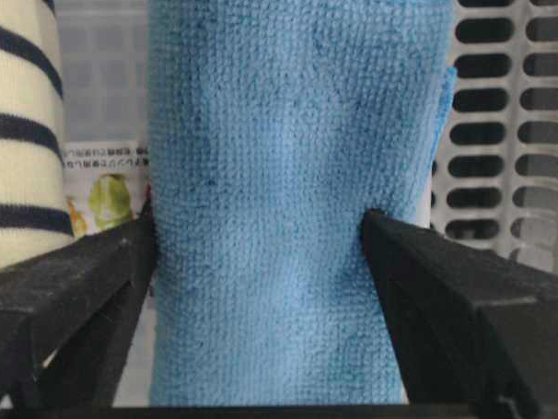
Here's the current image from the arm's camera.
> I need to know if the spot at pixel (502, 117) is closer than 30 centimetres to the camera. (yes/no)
yes
